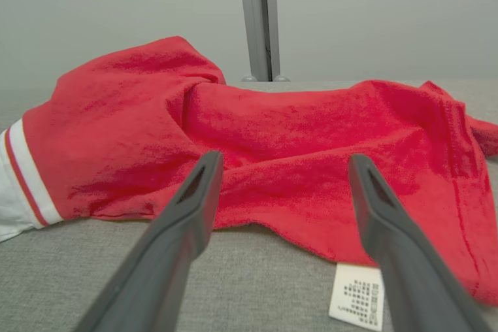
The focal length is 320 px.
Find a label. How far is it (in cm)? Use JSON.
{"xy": [357, 297], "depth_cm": 15.8}
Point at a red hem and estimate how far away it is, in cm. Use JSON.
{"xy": [476, 205], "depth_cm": 19.7}
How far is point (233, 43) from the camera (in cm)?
64.7
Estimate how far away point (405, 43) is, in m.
0.62
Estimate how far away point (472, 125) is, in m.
0.23
